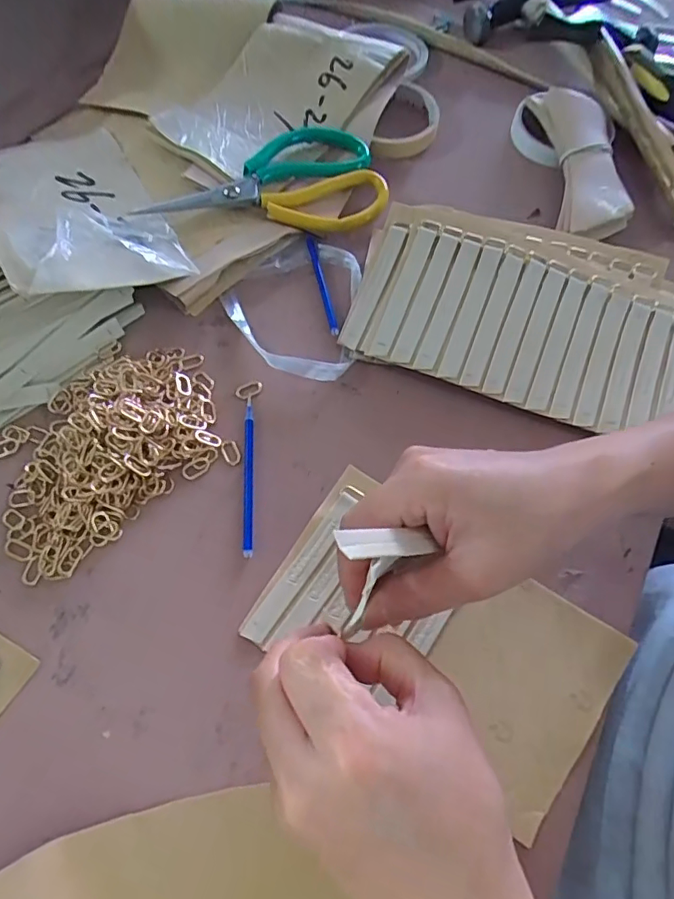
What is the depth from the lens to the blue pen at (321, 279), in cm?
40.4
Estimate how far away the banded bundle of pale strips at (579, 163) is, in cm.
45.2
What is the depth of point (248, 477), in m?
0.336
